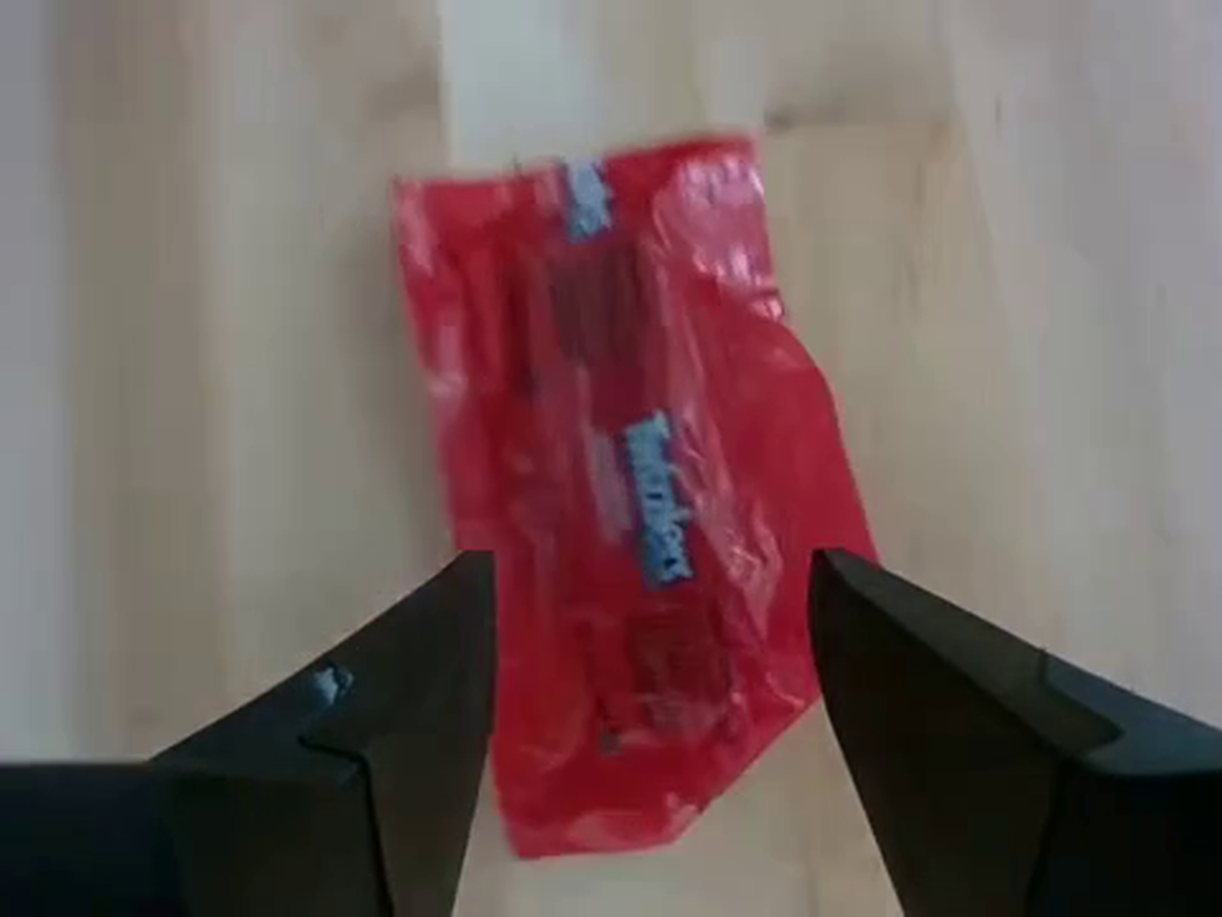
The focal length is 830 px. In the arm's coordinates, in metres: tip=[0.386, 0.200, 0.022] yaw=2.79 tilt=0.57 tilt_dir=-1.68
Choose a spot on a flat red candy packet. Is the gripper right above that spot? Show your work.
Flat red candy packet: at (627, 485)
Going straight down, the gripper lands at: (684, 598)
Offset right in the picture ≈ -0.008 m
Offset up in the picture ≈ 0.017 m
Picture right, in the arm's axes = (cos(yaw), sin(yaw)) = (cos(2.79), sin(2.79)) = (-0.939, 0.344)
Picture up, in the arm's axes = (-sin(yaw), cos(yaw)) = (-0.344, -0.939)
Move = offset right × picture right + offset up × picture up = -0.008 × (-0.939, 0.344) + 0.017 × (-0.344, -0.939) = (0.002, -0.019) m
New position = tip + move = (0.386, 0.200) + (0.002, -0.019) = (0.388, 0.181) m
Length of the move = √(0.002² + (-0.019)²) = 0.019 m
Lined up (within 0.02 m)? 0.019 < 0.02, so yes
